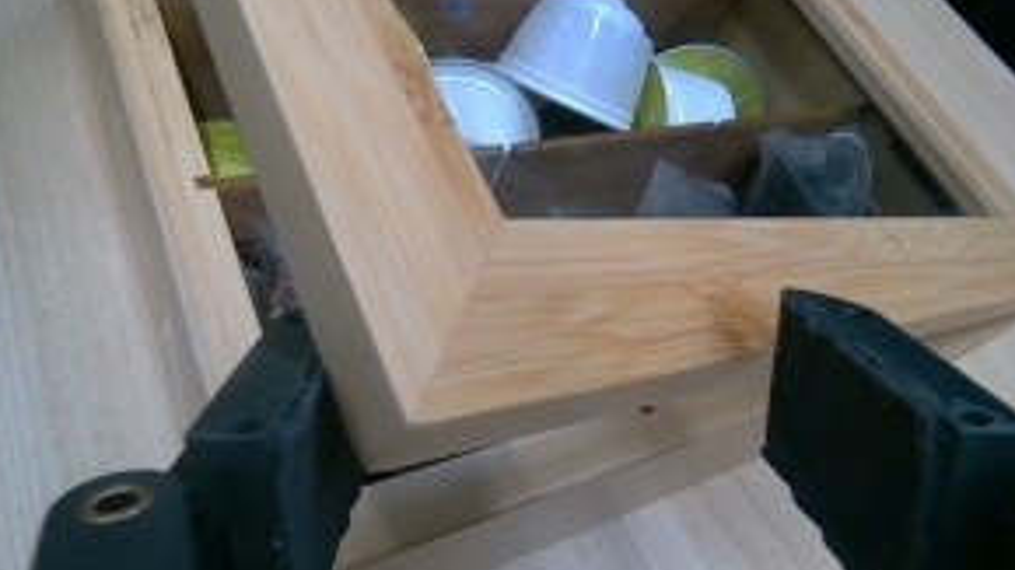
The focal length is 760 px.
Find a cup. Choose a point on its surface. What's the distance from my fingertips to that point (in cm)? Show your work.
Where the fingertips would meet: pixel (562, 334), depth ≈ 11.2 cm
Cup: pixel (579, 54), depth ≈ 22.1 cm
Ahead = object depth - fingertip depth = 22.1 - 11.2 = 10.9 cm
Right of the fingertips ≈ 1.3 cm
Down from the fingertips ≈ -7.5 cm
Distance = sqrt(ahead^2 + right^2 + down^2) = sqrt(10.9^2 + 1.3^2 + (-7.5)^2) = 13.3 cm
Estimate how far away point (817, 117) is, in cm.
23.1
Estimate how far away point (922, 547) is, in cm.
7.0
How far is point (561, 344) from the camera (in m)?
0.088
